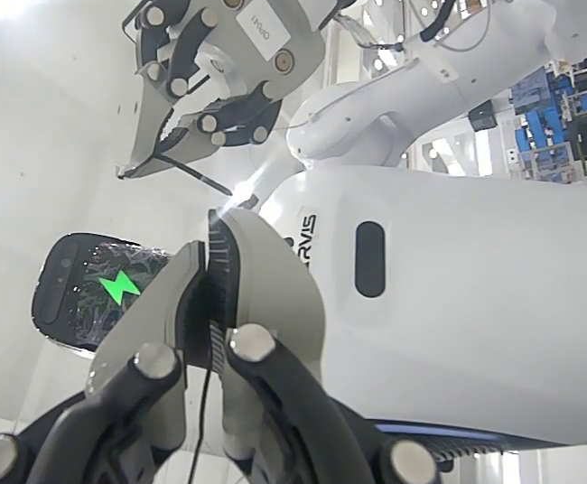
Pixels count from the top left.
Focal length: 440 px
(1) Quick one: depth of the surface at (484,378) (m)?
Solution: roughly 0.351 metres
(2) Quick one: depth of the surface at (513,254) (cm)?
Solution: roughly 38.2 centimetres
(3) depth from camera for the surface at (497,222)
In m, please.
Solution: roughly 0.398 metres
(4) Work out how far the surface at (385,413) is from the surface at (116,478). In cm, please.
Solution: roughly 30.9 centimetres
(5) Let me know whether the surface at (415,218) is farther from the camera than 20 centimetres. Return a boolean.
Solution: true
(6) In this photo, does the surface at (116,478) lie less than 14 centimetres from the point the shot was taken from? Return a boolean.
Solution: true
